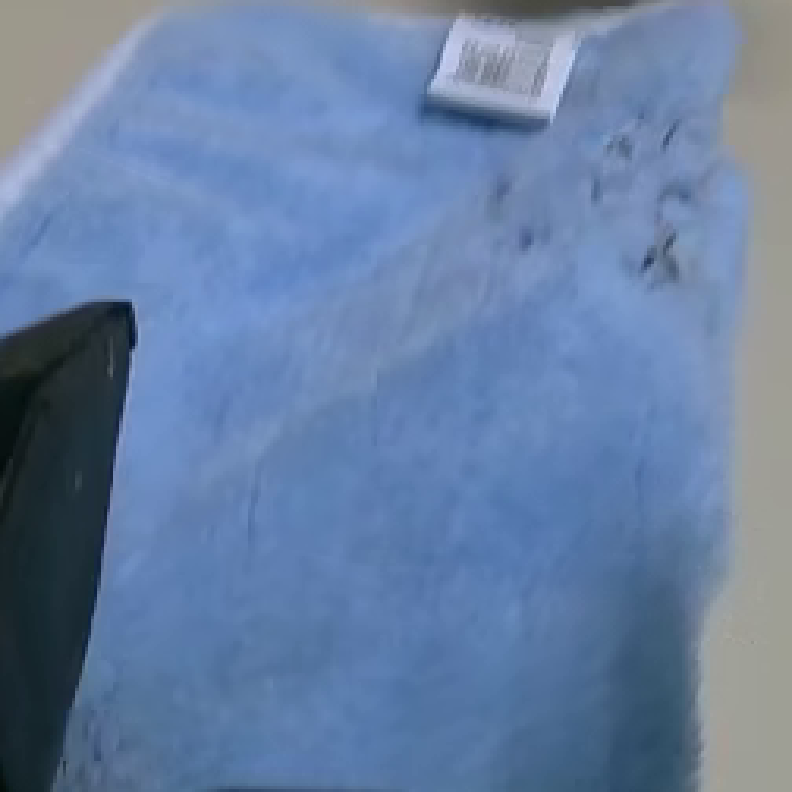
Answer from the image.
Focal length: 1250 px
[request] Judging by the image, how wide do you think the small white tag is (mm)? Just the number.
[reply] 28
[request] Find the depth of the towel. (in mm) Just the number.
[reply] 185
